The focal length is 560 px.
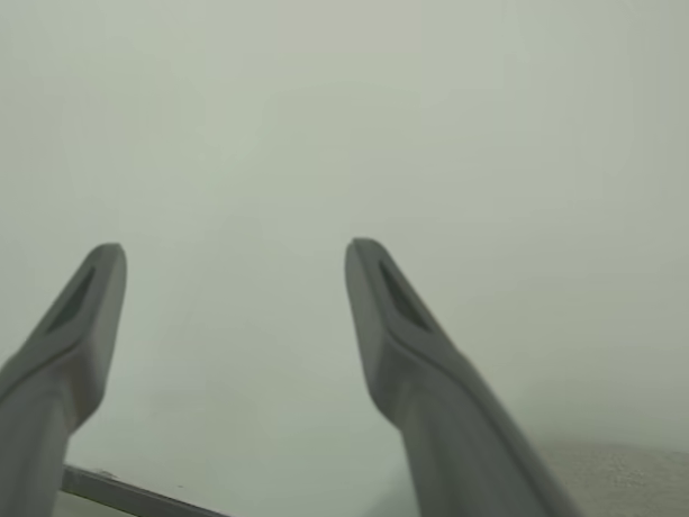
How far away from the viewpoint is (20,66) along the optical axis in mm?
379

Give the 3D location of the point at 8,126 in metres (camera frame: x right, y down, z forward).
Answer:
(-0.270, -0.108, 0.404)

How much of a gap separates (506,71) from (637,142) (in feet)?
0.286

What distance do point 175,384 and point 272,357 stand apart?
108mm

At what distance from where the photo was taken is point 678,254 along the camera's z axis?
405mm

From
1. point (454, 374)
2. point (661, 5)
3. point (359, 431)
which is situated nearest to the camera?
point (454, 374)

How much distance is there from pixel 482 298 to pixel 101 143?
1.008 ft

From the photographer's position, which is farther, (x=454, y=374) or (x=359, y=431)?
(x=359, y=431)

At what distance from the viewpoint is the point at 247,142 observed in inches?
15.50

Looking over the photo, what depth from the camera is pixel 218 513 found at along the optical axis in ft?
1.989

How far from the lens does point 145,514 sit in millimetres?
623

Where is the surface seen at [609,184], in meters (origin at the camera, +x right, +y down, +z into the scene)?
(0.159, -0.046, 0.387)

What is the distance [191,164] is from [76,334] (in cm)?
34.7

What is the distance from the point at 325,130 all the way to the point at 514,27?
0.124m

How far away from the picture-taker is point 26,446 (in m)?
0.064

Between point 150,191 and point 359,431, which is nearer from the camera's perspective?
point 150,191

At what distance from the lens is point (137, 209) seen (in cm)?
43.0

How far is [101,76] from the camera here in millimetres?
379

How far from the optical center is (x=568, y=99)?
0.364 m

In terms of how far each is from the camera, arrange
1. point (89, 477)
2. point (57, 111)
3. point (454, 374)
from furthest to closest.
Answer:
1. point (89, 477)
2. point (57, 111)
3. point (454, 374)

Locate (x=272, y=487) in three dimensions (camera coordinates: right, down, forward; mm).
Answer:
(-72, 231, 572)

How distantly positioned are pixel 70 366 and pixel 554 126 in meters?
0.352

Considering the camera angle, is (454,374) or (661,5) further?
(661,5)
